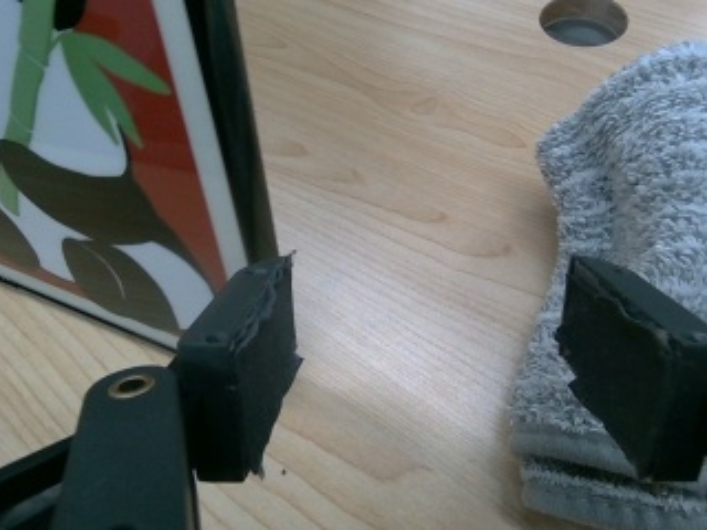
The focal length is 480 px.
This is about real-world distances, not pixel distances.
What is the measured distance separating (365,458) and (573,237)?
113 mm

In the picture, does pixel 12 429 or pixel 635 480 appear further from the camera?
pixel 12 429

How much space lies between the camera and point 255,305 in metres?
0.08

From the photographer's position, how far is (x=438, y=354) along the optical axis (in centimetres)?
18.8

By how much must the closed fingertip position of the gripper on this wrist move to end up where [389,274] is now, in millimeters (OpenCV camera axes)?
(-1, -2, 98)

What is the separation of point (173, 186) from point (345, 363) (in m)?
0.09

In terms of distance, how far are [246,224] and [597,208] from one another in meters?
0.13

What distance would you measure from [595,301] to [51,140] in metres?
0.17

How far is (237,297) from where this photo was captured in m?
0.09

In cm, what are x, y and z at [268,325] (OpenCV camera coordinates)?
(-1.4, 1.0, 8.3)

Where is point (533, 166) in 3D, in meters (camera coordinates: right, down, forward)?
(0.087, -0.047, 0.224)

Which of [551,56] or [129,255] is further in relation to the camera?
[551,56]

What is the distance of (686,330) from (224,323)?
6.9 cm

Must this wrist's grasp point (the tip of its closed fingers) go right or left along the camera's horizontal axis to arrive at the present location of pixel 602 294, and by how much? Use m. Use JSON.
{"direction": "right", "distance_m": 0.026}

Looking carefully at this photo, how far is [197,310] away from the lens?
179 mm

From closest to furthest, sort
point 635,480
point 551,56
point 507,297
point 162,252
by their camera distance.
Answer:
point 635,480 < point 162,252 < point 507,297 < point 551,56

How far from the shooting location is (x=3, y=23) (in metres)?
0.14

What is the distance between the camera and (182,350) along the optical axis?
7.0 centimetres

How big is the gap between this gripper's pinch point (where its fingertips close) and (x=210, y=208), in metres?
0.07

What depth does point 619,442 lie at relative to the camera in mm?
76

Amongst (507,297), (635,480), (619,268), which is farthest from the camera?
(507,297)

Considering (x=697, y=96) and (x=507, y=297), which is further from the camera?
(x=507, y=297)

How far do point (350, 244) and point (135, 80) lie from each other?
0.12 metres

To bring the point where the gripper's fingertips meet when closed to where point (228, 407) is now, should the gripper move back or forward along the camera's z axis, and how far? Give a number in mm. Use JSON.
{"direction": "back", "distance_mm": 40}

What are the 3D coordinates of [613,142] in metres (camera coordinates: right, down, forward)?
(0.093, -0.044, 0.165)

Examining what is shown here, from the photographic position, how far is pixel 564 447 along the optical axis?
0.13 metres

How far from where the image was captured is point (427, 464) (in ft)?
0.56
